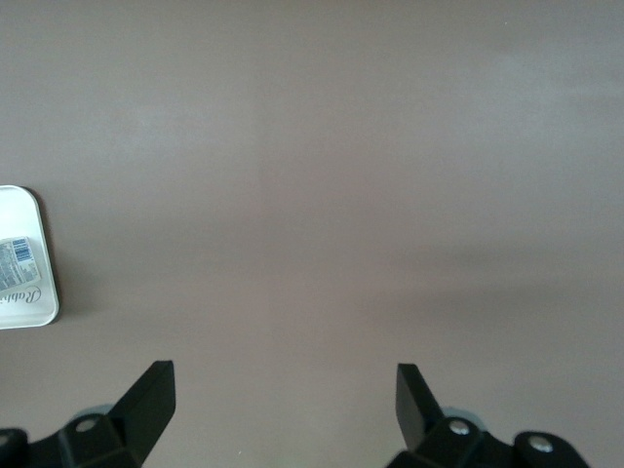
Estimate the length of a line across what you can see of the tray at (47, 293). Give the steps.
Physical span ≈ 21.6 cm
Opposite edges: (29, 191), (29, 327)
Apparent span = 327 − 191 = 136 px
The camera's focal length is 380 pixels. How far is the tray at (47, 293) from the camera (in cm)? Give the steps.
Distance from the camera = focal length × physical span / apparent span = 380 × 21.6 / 136 = 60.4 cm
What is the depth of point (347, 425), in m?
0.635
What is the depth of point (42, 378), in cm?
61.9
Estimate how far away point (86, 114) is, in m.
0.546
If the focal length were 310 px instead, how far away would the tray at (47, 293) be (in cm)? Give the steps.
Distance from the camera = focal length × physical span / apparent span = 310 × 21.6 / 136 = 49.2 cm
